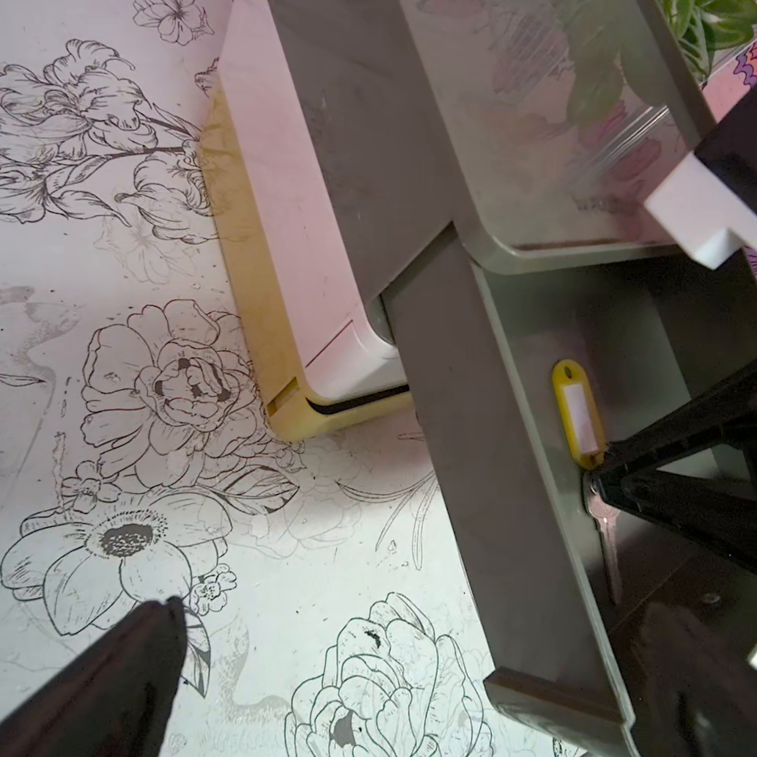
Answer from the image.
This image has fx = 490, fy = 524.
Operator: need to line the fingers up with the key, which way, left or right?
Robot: Right
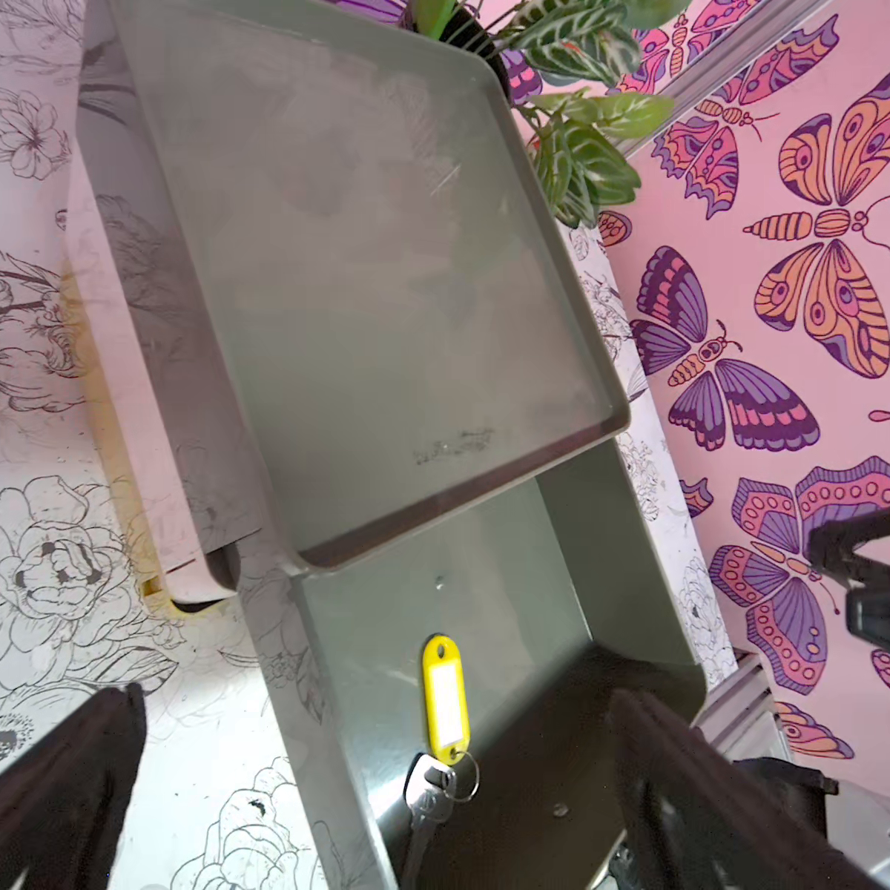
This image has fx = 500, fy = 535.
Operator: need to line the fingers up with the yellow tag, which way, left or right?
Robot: Right
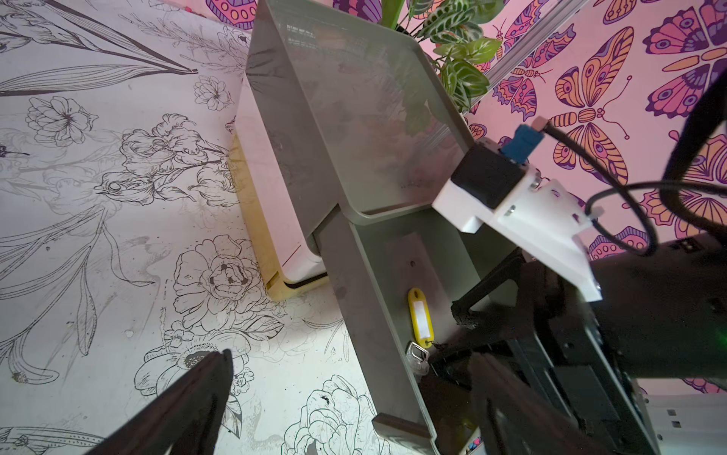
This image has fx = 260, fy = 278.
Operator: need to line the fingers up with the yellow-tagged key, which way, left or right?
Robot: Right
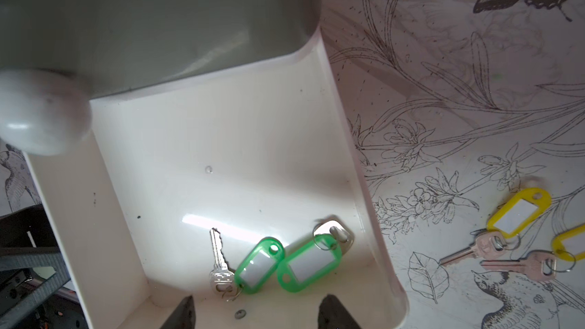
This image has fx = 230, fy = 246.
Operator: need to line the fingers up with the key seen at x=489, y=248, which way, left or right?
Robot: Right
